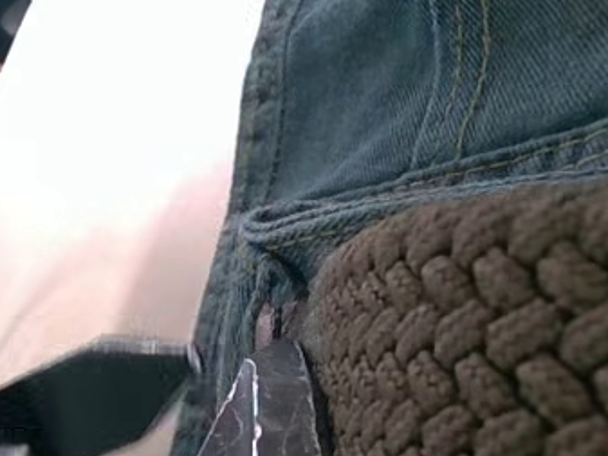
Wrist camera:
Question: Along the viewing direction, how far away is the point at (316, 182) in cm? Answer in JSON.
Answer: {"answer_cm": 17.1}

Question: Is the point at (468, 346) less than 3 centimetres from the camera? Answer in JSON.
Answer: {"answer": false}

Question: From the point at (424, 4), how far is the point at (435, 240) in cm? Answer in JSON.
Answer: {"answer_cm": 11.0}

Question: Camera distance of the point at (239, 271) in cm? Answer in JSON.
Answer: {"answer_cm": 16.6}

